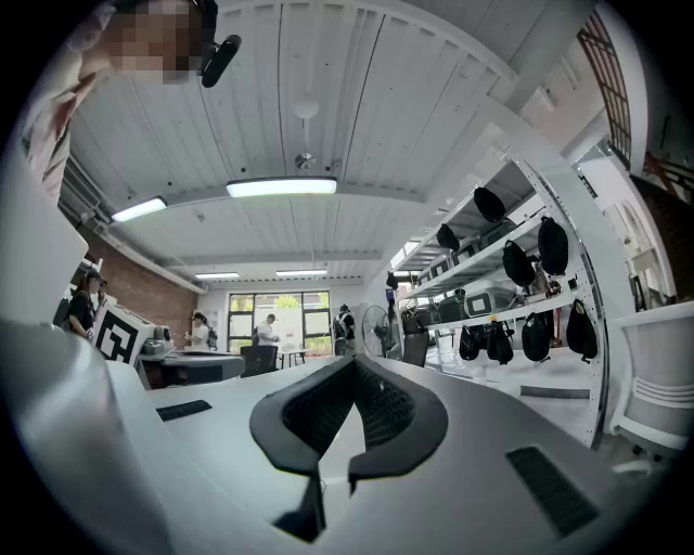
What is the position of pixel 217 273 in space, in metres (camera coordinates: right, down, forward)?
(-3.340, -0.070, 3.358)

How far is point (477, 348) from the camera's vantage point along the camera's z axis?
942 millimetres

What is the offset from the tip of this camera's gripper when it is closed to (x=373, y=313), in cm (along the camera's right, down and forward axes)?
(33.3, 54.6, 247.4)

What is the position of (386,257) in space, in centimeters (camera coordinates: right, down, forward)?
(80.1, -46.0, 387.6)

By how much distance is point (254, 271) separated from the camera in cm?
418.7

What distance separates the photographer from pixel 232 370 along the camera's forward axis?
0.149 m

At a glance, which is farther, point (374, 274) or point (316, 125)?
point (374, 274)

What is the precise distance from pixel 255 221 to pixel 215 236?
105.2 cm

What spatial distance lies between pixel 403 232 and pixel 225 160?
117.65 inches

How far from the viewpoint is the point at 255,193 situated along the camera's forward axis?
1521 mm

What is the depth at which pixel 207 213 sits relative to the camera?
6.700ft

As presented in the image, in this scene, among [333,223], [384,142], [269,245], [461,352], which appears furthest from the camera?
[269,245]

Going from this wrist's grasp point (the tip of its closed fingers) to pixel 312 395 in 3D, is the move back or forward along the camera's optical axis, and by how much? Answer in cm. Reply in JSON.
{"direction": "back", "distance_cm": 3.8}

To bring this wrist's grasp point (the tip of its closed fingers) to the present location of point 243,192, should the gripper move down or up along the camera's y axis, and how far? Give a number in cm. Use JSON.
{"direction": "up", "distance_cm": 96.6}

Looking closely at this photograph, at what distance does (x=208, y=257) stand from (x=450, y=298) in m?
4.767

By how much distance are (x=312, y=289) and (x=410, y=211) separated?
356.0 cm

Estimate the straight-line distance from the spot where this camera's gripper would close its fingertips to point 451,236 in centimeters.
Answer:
135.7

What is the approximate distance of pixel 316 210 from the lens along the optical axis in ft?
8.118

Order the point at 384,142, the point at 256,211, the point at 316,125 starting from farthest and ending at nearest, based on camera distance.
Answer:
the point at 256,211 → the point at 384,142 → the point at 316,125

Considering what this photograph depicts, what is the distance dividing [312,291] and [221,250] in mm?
2728

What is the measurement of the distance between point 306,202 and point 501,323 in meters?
2.603

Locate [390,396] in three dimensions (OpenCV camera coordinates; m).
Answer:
(0.019, 0.059, 0.070)

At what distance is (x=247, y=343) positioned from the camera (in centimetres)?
424.6

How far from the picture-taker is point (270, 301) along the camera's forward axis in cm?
461.5

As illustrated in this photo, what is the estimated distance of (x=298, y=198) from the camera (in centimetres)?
218.5

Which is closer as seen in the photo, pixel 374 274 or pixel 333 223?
pixel 333 223

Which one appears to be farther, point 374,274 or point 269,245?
point 374,274
